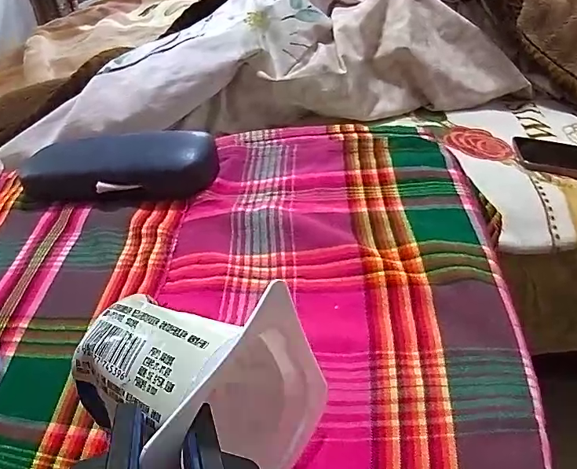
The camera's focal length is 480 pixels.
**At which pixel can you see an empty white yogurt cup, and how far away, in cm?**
(206,361), 11.2 centimeters

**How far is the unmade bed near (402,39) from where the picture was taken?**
Along the camera's viewing axis, the unmade bed near (402,39) is 61.6 centimeters out.

